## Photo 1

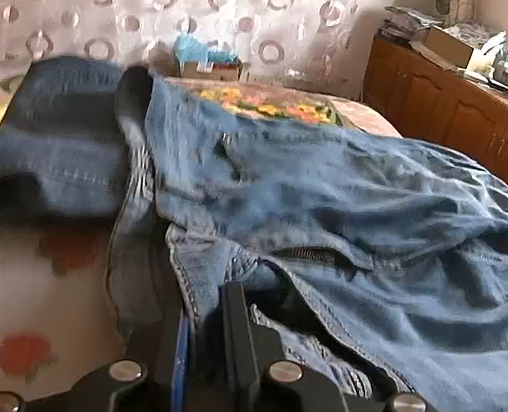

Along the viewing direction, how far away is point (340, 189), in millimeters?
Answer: 393 millimetres
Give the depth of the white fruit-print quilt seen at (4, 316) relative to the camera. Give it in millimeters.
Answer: 208 millimetres
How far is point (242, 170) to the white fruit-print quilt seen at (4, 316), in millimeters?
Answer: 262 millimetres
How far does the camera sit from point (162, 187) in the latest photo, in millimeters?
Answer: 303 millimetres
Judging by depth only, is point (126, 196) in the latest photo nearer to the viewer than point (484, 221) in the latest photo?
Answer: Yes
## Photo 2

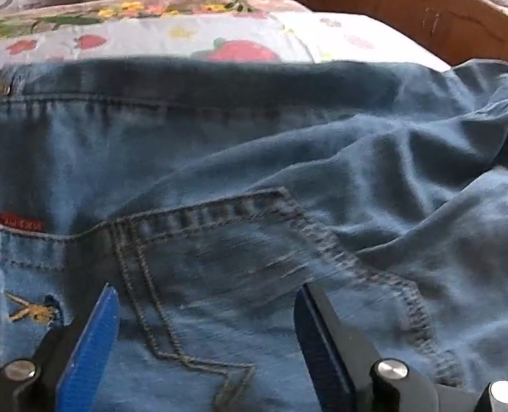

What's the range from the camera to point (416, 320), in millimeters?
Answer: 144 millimetres
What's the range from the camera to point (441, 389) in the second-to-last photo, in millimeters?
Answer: 208 millimetres
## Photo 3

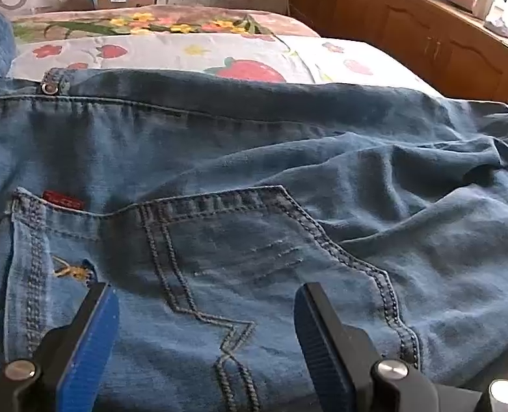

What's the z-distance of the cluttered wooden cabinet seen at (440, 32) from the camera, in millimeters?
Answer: 1354 millimetres
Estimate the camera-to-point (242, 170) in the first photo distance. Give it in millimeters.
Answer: 401 millimetres
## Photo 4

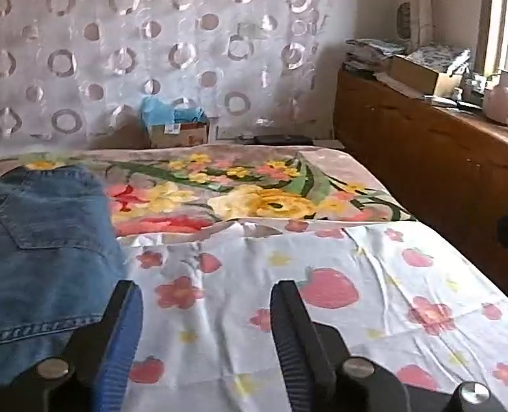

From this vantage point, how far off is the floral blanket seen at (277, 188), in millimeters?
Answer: 1333 millimetres
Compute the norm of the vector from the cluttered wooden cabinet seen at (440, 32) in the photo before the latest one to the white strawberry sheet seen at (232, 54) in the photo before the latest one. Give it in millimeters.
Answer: 1307 millimetres
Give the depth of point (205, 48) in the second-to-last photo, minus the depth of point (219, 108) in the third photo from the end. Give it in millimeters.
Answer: 237 millimetres
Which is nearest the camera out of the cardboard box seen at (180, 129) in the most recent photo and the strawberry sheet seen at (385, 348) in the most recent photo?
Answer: The strawberry sheet
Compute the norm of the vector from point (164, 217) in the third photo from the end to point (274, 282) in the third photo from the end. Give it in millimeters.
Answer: 49 millimetres
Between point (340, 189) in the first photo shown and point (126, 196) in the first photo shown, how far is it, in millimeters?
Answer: 211 millimetres
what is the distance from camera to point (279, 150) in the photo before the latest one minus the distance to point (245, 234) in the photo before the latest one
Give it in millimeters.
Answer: 32 millimetres
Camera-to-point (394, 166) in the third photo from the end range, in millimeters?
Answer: 193 millimetres
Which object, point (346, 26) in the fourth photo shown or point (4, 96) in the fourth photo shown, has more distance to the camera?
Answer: Point (346, 26) in the fourth photo shown
